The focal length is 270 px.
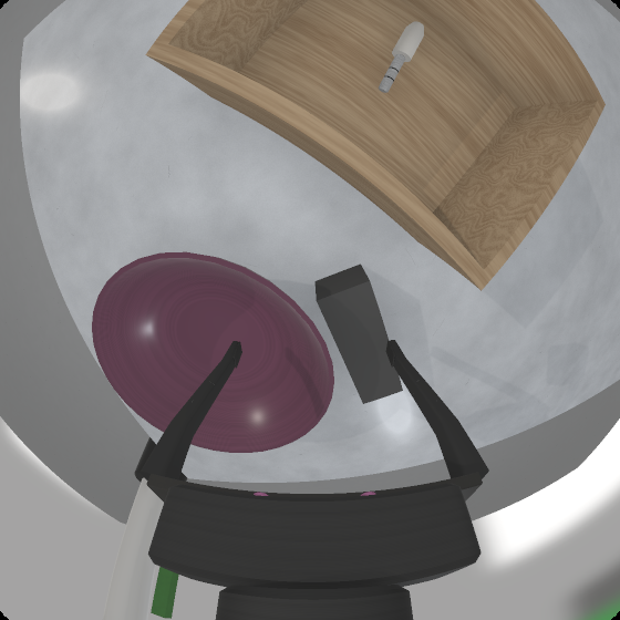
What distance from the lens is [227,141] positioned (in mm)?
138

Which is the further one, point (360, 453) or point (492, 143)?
point (360, 453)

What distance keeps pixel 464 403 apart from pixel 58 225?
0.45m

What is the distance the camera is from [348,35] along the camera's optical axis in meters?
0.10

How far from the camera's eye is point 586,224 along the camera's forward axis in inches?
6.03

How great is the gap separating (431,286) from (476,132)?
0.12 m

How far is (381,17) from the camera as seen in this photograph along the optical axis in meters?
0.09

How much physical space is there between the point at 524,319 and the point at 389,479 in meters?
1.83

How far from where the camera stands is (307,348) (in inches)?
7.02

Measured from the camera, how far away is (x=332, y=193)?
156 mm

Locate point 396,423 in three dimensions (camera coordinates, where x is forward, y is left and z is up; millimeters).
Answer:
(266, -95, -124)

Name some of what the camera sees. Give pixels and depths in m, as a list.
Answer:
- plug (403, 53): 0.099 m
- bowl (193, 330): 0.199 m
- bin (424, 115): 0.127 m
- block (358, 331): 0.170 m

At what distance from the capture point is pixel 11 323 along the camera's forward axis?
0.93 meters

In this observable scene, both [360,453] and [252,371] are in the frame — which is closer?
[252,371]

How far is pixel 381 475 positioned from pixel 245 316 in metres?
1.80

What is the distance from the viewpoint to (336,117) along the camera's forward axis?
5.13 inches

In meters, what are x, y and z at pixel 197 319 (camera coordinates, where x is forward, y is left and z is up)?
(0.194, 0.086, -0.007)

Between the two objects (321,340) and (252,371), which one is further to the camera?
(252,371)
